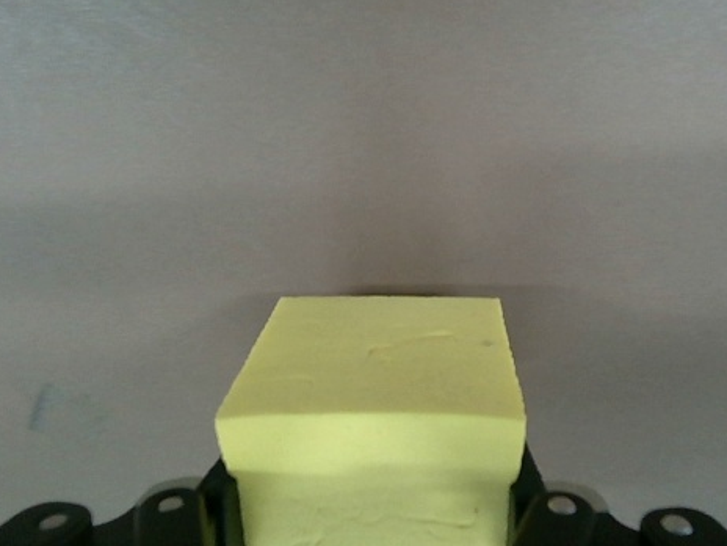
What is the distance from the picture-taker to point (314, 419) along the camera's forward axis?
0.126m

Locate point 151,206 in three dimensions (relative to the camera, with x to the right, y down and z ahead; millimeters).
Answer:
(-67, -21, 197)

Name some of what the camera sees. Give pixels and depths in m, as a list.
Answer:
- yellow block [372,446]: 0.128 m

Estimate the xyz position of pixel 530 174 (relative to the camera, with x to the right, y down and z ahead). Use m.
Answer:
(0.051, -0.030, 0.182)

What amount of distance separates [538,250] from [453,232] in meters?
0.028

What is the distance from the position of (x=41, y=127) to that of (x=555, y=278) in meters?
0.167

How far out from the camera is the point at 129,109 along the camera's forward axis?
0.620 feet

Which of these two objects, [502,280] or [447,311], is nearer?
[447,311]

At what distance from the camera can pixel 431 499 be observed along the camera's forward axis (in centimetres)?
13.1

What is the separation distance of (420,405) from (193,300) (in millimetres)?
105

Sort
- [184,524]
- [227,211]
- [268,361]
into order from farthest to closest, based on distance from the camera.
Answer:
[227,211] > [268,361] > [184,524]

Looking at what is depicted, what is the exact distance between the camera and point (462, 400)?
128mm

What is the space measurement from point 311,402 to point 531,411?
104 mm

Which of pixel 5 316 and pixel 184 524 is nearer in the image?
pixel 184 524

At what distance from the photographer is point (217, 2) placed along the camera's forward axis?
177 mm

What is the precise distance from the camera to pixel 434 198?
0.614 ft

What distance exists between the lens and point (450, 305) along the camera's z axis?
166 millimetres

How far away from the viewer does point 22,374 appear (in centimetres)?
22.0
